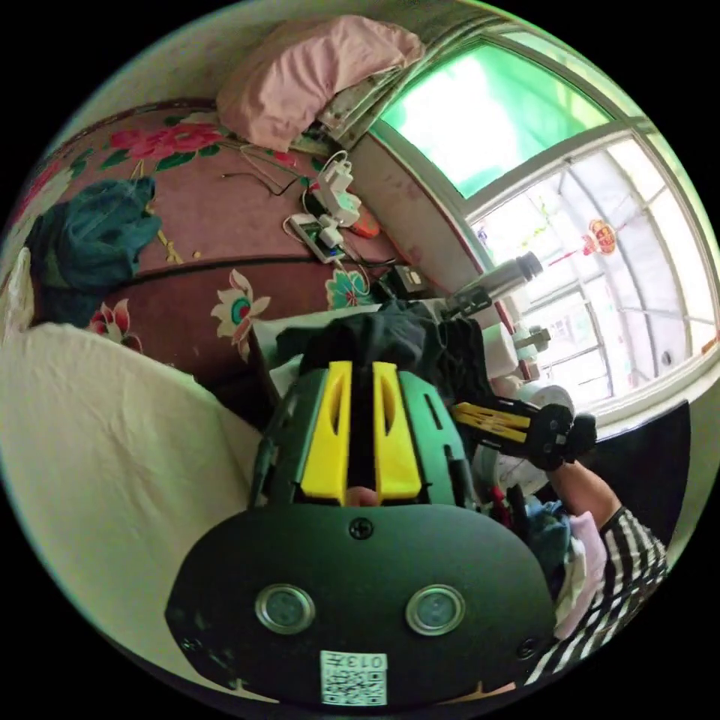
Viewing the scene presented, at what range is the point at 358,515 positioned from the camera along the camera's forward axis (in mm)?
49

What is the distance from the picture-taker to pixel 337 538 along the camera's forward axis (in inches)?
1.71

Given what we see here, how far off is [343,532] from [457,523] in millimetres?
31

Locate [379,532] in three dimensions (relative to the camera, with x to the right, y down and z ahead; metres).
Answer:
(0.004, 0.044, 0.045)

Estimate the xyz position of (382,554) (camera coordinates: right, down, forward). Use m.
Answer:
(0.005, 0.047, 0.040)

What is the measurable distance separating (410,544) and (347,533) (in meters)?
0.02

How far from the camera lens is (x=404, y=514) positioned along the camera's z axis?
49 mm

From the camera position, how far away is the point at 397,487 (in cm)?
6.3

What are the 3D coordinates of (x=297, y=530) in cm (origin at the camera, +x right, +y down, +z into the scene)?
(-1.8, 4.4, 4.4)

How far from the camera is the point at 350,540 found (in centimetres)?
4.3

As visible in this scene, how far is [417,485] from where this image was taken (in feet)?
0.21

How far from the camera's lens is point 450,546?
0.04 m

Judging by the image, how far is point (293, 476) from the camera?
63mm

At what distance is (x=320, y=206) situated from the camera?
643 millimetres
